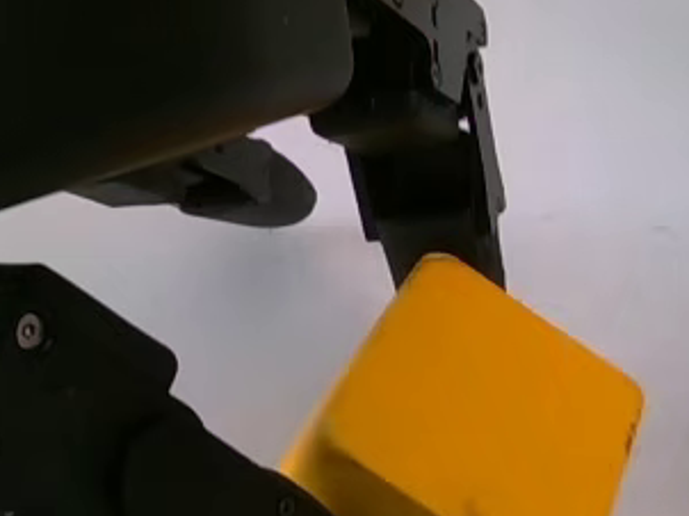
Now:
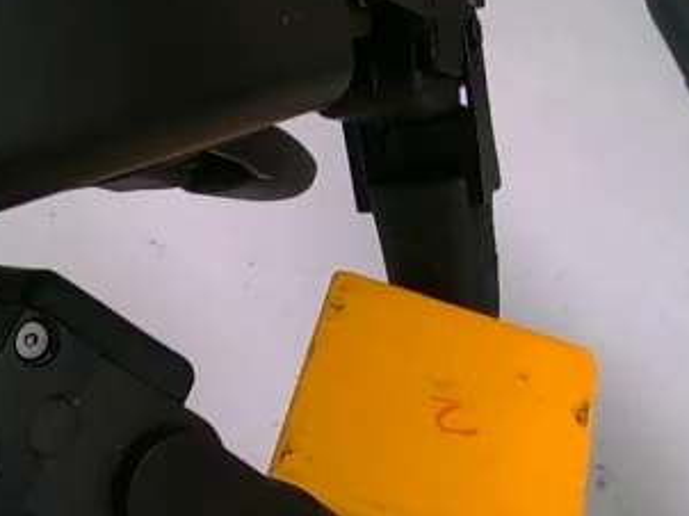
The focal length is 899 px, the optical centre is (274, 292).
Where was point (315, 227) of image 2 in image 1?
out of view
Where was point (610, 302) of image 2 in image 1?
out of view
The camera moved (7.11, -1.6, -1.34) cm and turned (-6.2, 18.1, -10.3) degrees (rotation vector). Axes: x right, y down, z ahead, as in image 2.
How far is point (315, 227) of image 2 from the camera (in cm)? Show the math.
Match in image 1: out of view, so can't triangulate
Depth by eye ≈ 33.6 cm
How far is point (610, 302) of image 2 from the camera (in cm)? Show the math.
Match in image 1: out of view, so can't triangulate
Depth by eye ≈ 39.8 cm
